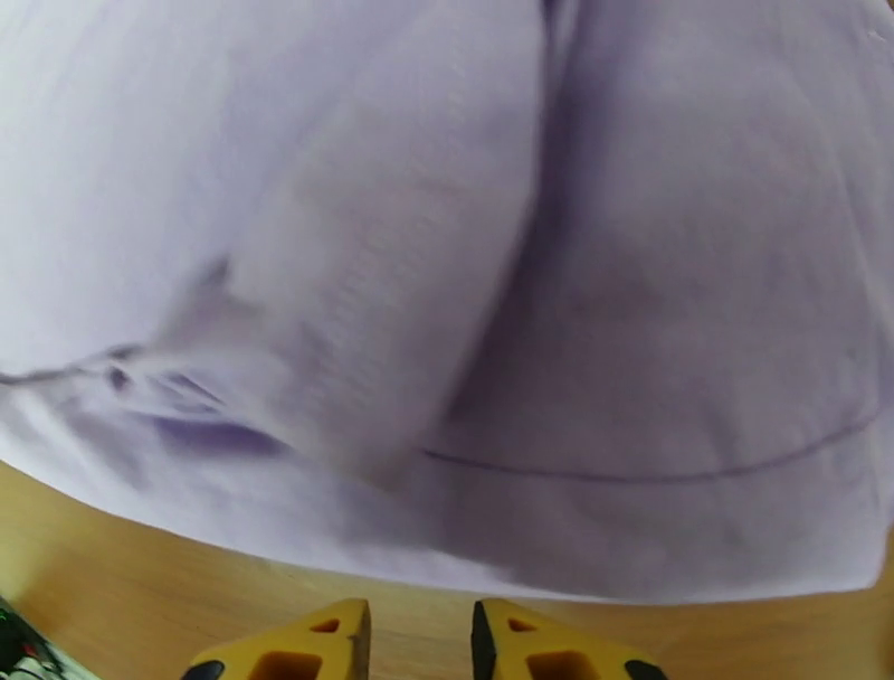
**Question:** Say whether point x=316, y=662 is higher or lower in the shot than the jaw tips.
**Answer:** Lower

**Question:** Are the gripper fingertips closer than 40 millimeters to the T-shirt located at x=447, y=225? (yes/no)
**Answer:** No

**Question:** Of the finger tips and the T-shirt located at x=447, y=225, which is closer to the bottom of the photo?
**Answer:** The finger tips

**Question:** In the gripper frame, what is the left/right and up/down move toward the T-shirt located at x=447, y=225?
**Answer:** Right by 1 millimeter and up by 69 millimeters

